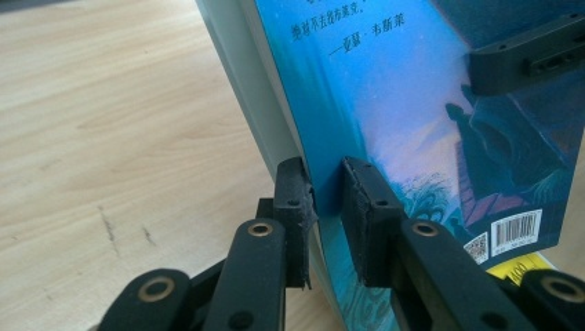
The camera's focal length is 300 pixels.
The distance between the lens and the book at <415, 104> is 0.121 m.
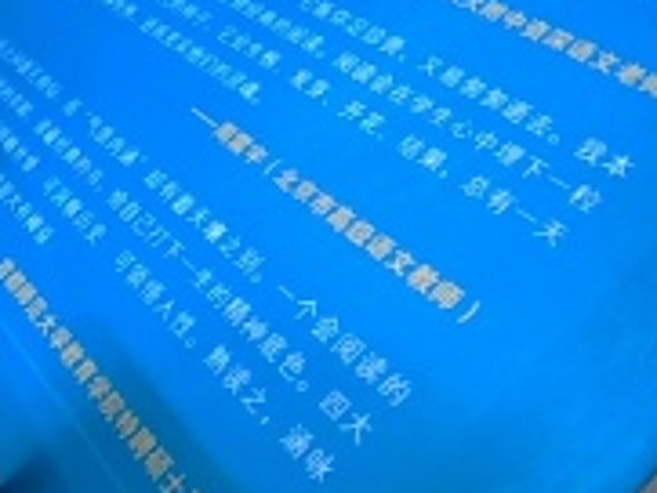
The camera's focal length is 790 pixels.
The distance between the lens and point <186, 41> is 0.122 m.
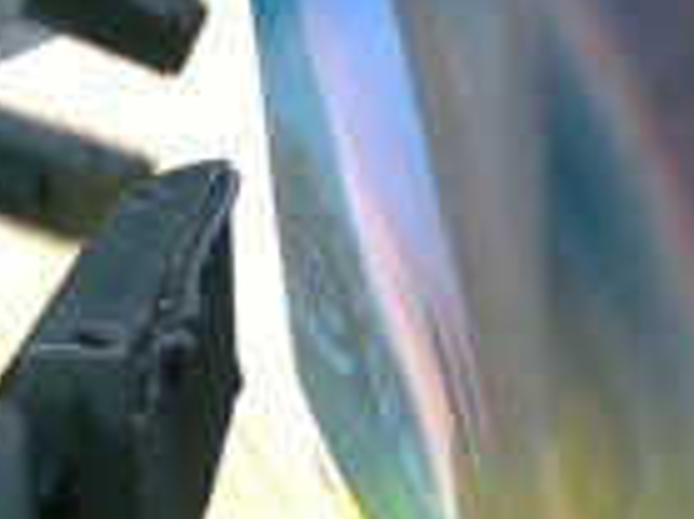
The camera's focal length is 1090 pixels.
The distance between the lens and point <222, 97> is 0.404 m.
